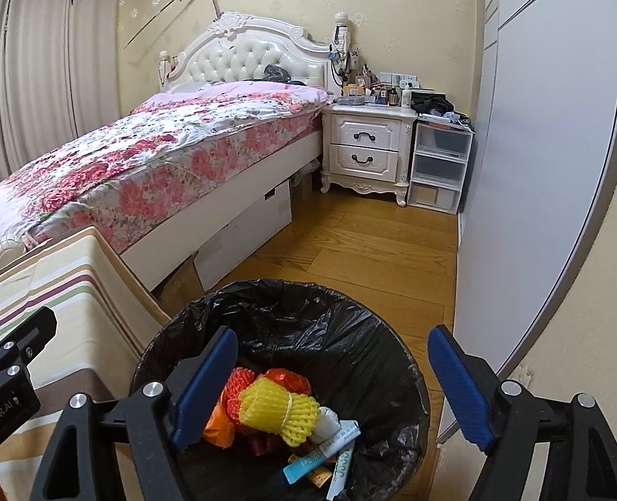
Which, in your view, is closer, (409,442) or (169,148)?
(409,442)

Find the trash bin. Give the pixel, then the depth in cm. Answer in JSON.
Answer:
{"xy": [380, 351], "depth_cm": 26.4}

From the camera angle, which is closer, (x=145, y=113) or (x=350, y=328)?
(x=350, y=328)

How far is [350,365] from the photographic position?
27.8 cm

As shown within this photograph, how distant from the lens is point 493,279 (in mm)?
575

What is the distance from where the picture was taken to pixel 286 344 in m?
0.316

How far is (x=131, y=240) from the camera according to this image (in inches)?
27.37

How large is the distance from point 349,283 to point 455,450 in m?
0.788

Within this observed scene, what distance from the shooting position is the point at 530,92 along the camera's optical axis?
0.412 meters

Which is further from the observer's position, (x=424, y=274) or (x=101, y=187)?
(x=424, y=274)

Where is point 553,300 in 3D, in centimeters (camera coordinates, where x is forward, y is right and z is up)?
(25.9, 30.0, -6.2)

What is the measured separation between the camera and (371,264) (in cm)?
124.4

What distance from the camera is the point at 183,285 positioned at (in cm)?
96.8

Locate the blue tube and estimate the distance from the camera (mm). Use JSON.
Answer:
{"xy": [321, 457], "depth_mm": 234}

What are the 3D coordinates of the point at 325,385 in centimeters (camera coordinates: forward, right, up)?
(29.0, 1.7, -14.6)

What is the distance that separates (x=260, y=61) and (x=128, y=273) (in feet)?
6.716

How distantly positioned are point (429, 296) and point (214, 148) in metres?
0.970

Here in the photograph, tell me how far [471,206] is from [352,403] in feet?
3.929

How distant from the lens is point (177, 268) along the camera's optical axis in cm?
92.7
